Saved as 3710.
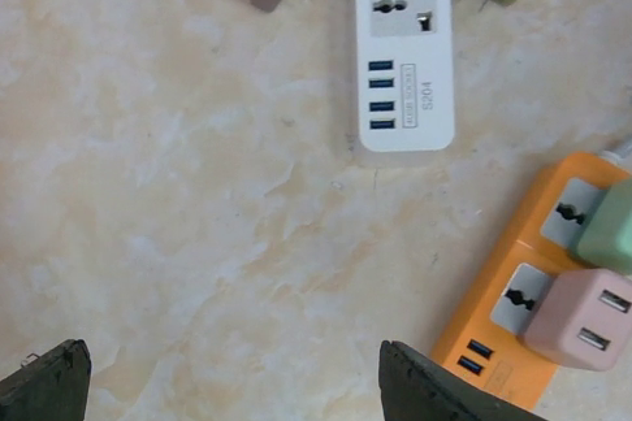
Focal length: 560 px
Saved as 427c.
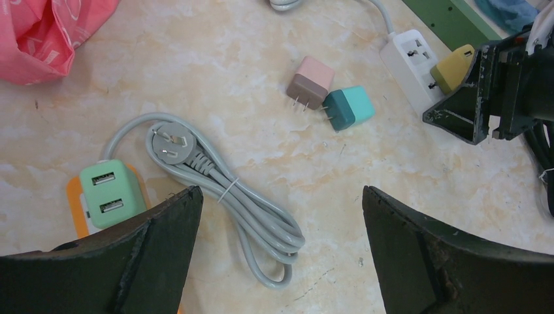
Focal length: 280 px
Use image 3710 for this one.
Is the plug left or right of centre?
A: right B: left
A
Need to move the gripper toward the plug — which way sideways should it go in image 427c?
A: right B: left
A
